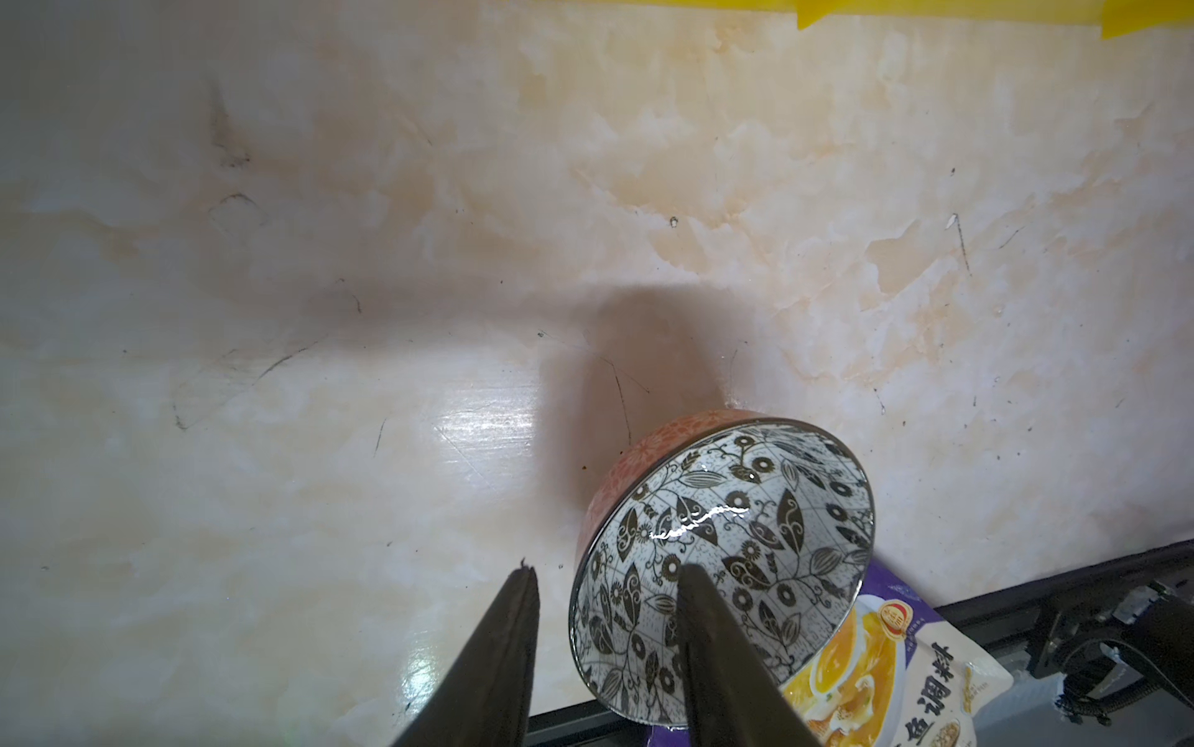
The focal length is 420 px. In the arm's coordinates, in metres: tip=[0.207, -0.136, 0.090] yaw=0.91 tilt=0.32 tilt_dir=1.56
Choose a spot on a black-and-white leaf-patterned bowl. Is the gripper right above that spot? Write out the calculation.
Black-and-white leaf-patterned bowl: pixel (729, 549)
Spot straight below the gripper: (546, 431)
Offset right in the image ≈ 0.079 m
Offset up in the image ≈ -0.055 m
Image right, in the arm's axes = (cos(yaw), sin(yaw)) = (cos(0.91), sin(0.91)) = (0.614, 0.790)
Image up, in the arm's axes = (-sin(yaw), cos(yaw)) = (-0.790, 0.614)
Move = offset right * image right + offset up * image up = 0.079 * (0.614, 0.790) + (-0.055) * (-0.790, 0.614) = (0.092, 0.029) m
Goal = tip + move = (0.207, -0.136) + (0.092, 0.029) = (0.299, -0.107) m
Length of the move = sqrt(0.092^2 + 0.029^2) = 0.096 m
Lined up (within 0.02 m)? 0.096 >= 0.02, so no
